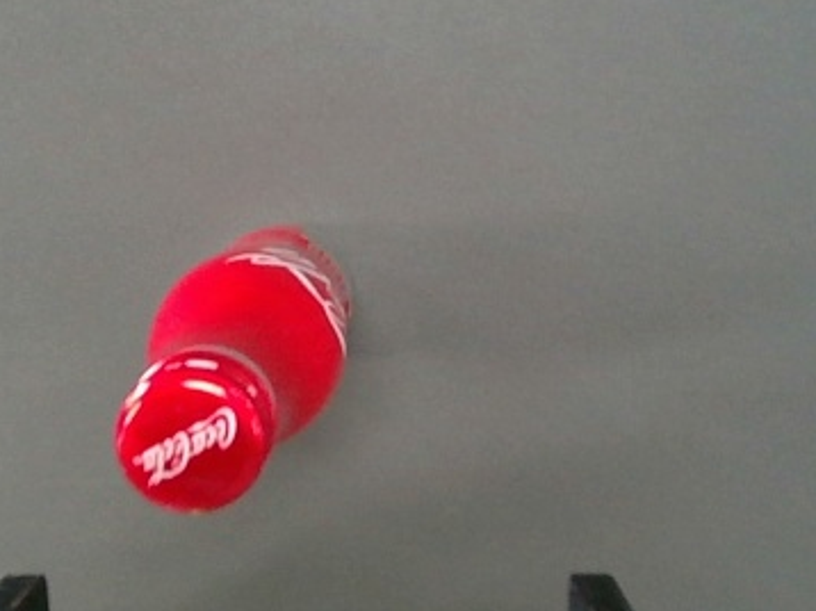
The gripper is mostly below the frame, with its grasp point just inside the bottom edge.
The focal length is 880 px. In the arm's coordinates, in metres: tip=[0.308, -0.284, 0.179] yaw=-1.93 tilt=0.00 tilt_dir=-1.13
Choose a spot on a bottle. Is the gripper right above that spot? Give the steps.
Bottle: pixel (245, 349)
Spot straight below the gripper: (332, 364)
Gap right in the picture ≈ -0.012 m
Gap up in the picture ≈ 0.037 m
Picture right, in the arm's axes = (cos(yaw), sin(yaw)) = (cos(-1.93), sin(-1.93)) = (-0.352, -0.936)
Picture up, in the arm's axes = (-sin(yaw), cos(yaw)) = (0.936, -0.352)
Move = gap right × picture right + gap up × picture up = -0.012 × (-0.352, -0.936) + 0.037 × (0.936, -0.352) = (0.039, -0.002) m
Target = tip + move = (0.308, -0.284) + (0.039, -0.002) = (0.347, -0.286) m
Distance to move = √(0.039² + (-0.002)²) = 0.039 m
Lined up (within 0.02 m)? 0.039 ≥ 0.02, so no
